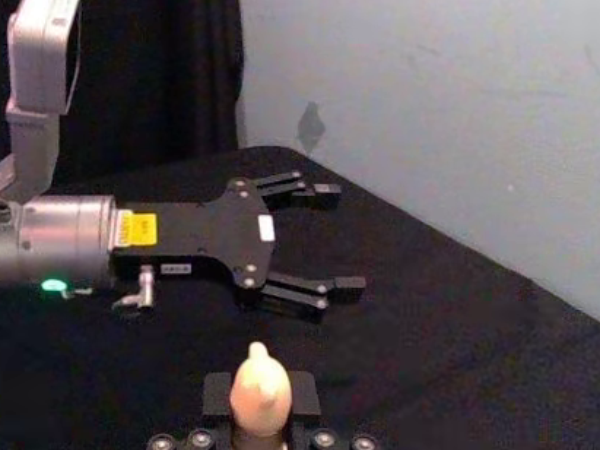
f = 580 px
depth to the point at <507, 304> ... 51.4 centimetres
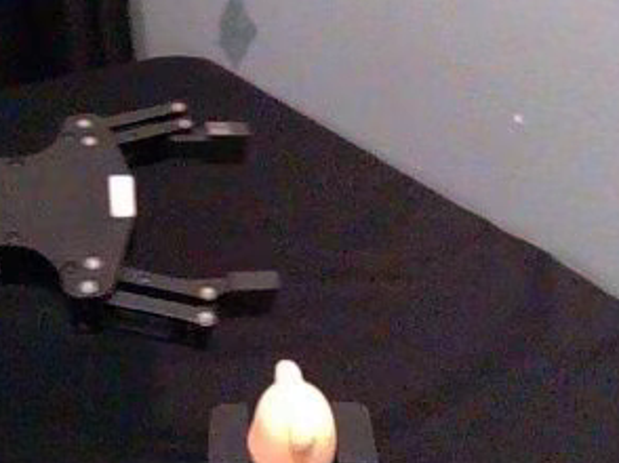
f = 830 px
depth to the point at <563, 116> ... 48.8 centimetres
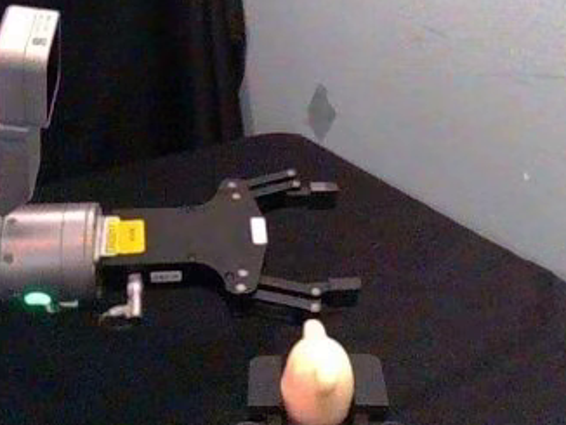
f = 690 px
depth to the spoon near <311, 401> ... 14.4 centimetres
